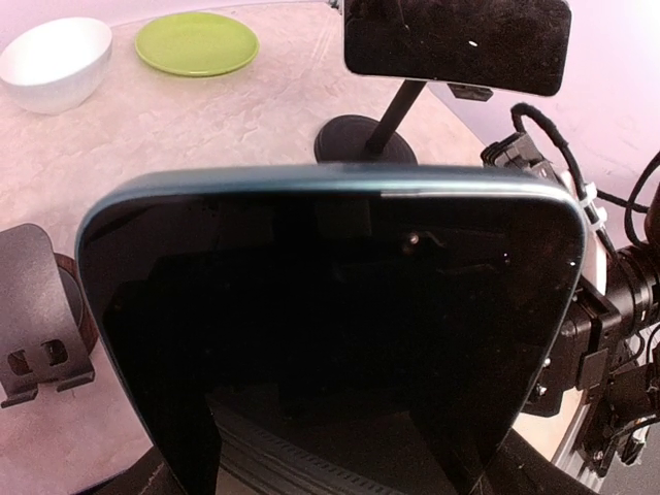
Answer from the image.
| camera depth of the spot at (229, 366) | 0.054m |
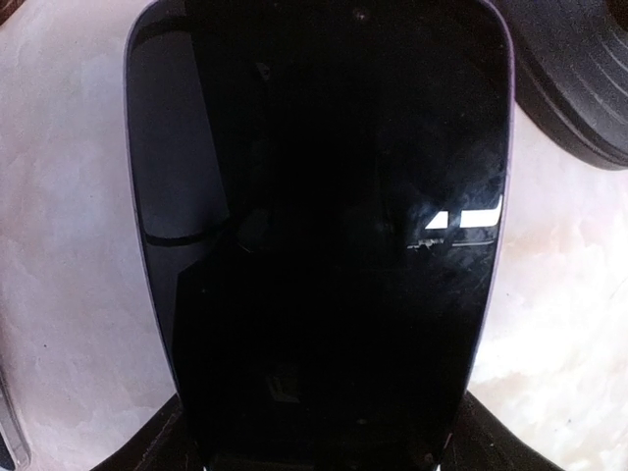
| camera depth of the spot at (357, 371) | 0.070m |
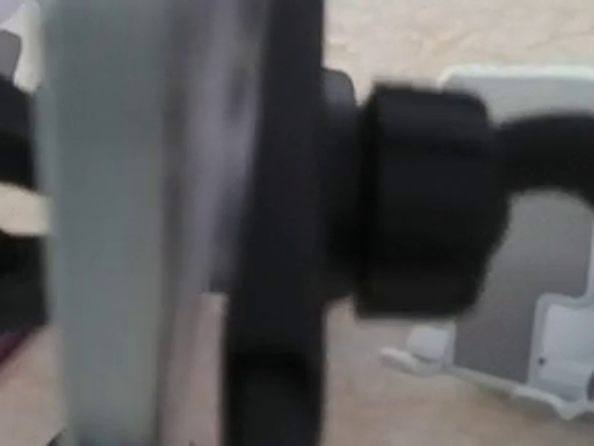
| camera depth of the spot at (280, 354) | 0.085m |
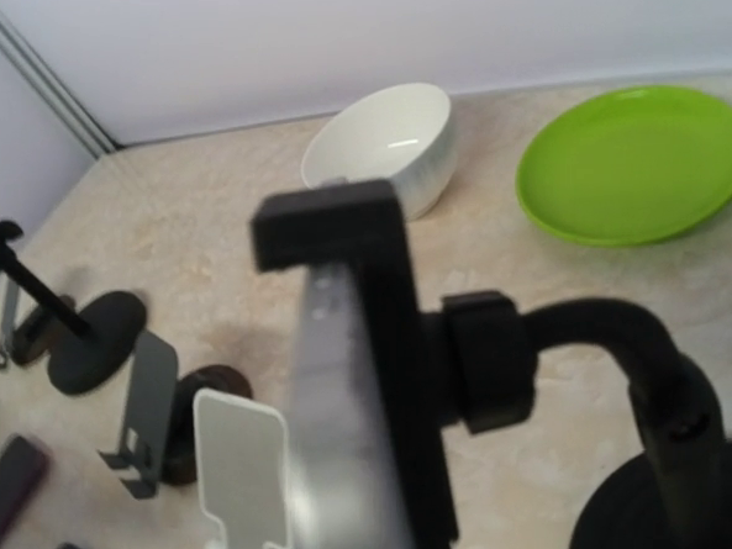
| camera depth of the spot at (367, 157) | 0.490m |
